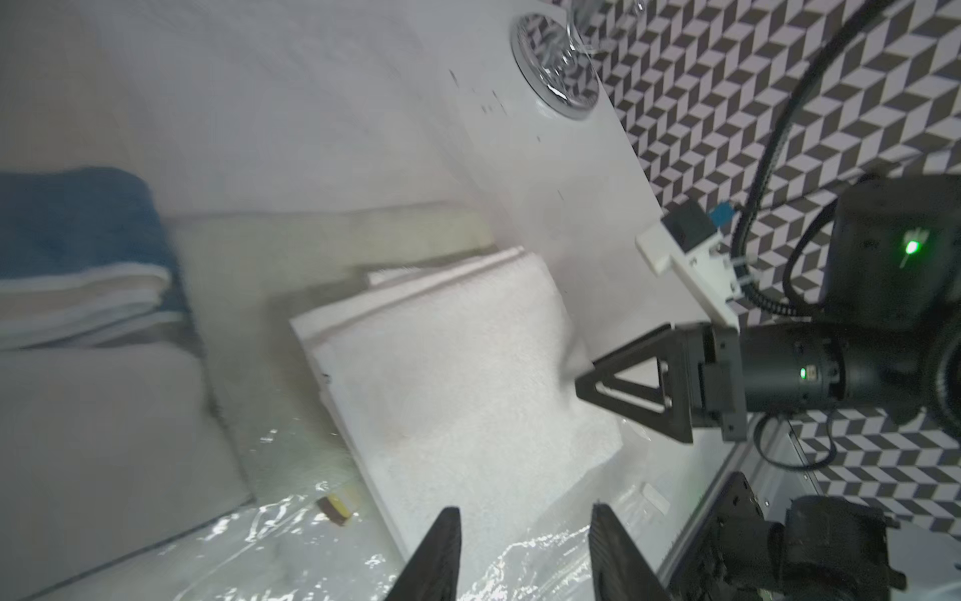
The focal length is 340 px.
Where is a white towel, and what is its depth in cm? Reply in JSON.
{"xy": [468, 428], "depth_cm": 20.6}
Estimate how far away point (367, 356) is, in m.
0.181
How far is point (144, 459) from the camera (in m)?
0.173
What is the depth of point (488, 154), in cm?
38.7
